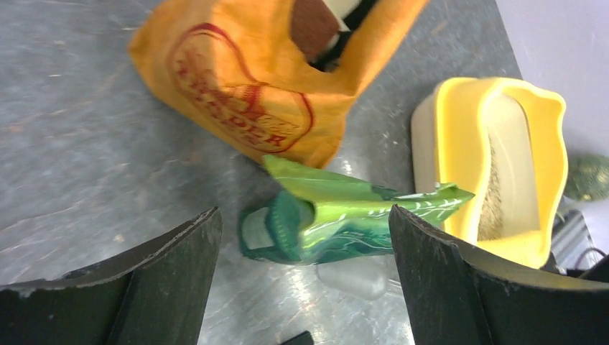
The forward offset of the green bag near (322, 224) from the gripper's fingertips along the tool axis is 5 centimeters.
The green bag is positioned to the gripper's right.
